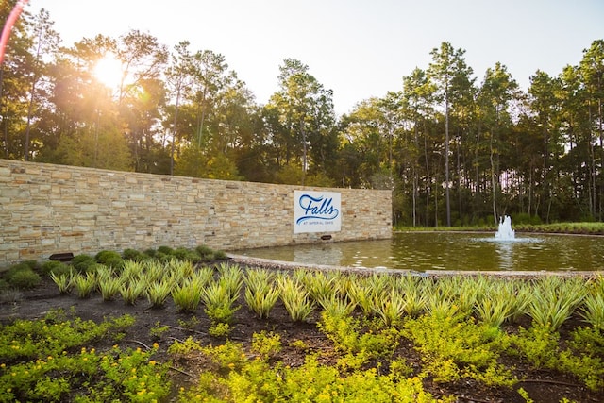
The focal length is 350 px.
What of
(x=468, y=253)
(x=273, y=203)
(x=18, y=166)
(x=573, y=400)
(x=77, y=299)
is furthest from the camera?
(x=273, y=203)

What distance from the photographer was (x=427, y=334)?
3.12 m

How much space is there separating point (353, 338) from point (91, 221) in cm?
799

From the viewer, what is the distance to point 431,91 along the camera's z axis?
26203 millimetres

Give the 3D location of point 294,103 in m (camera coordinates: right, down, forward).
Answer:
(-0.58, -8.04, 29.03)

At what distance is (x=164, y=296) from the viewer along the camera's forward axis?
466 centimetres

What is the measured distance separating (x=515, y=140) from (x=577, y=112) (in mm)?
4384

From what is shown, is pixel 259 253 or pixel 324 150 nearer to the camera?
pixel 259 253

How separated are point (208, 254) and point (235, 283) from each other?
4.45 meters

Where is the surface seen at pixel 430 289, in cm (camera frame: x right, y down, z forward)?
(175, 119, 481)

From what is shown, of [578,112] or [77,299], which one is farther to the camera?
[578,112]

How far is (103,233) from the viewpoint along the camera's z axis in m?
8.91

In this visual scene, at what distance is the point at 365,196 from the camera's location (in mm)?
16734

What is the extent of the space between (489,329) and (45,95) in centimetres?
3003

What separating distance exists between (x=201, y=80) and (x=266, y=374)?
2637cm

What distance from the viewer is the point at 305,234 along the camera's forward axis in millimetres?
14312

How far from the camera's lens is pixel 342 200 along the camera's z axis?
15680mm

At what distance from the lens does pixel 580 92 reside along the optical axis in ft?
83.3

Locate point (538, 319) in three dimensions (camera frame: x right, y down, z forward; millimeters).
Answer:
(2397, 1196, 3592)

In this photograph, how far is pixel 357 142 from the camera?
34.9m

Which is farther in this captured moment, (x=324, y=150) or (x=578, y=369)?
(x=324, y=150)

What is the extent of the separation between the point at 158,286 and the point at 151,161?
2828 centimetres

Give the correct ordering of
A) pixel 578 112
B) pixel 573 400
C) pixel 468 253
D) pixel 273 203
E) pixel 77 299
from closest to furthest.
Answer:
1. pixel 573 400
2. pixel 77 299
3. pixel 468 253
4. pixel 273 203
5. pixel 578 112
